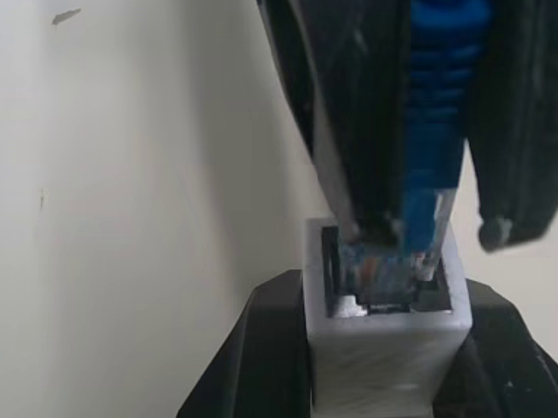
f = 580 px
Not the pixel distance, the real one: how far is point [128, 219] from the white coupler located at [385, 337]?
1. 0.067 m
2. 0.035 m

1

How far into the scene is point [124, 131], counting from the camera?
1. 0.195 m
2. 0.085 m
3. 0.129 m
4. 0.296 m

3

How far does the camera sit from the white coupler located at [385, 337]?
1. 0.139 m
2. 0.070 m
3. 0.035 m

2

